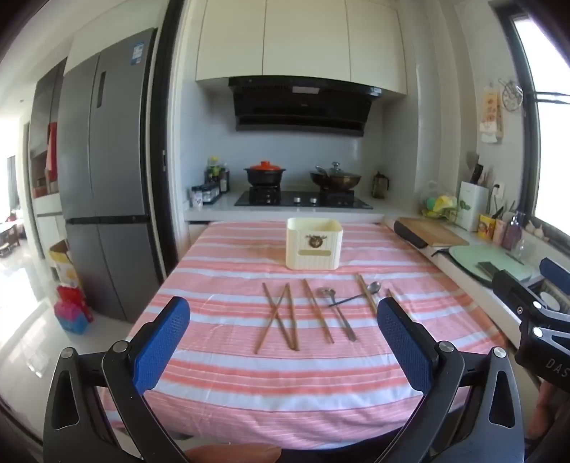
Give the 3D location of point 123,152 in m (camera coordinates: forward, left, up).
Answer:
(0.846, 0.802, 0.398)

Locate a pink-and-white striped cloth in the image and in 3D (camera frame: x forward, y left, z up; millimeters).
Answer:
[248,375], at (304, 58, -233)

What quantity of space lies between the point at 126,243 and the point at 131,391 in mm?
1267

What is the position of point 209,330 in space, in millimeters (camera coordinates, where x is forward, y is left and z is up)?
(399, 153, -198)

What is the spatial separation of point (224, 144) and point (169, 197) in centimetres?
70.5

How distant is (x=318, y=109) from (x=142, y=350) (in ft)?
4.841

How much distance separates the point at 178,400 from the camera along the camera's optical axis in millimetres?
235

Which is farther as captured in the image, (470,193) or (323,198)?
(323,198)

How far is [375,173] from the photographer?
1554mm

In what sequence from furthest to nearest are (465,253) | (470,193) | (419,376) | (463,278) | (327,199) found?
(327,199) → (470,193) → (465,253) → (463,278) → (419,376)

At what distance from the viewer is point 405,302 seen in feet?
1.599

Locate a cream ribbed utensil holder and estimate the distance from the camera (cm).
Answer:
(314, 248), 62.1 cm

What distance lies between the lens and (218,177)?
1411mm

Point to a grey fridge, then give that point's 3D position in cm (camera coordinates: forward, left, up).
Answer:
(104,169), at (86.5, 96.0, 33.5)

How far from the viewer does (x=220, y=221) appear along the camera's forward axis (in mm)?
1031

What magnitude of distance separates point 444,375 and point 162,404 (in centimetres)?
36.5

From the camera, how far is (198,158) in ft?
3.950

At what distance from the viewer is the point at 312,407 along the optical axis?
248 millimetres

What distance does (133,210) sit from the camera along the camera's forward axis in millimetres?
949

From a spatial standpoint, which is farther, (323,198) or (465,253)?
(323,198)
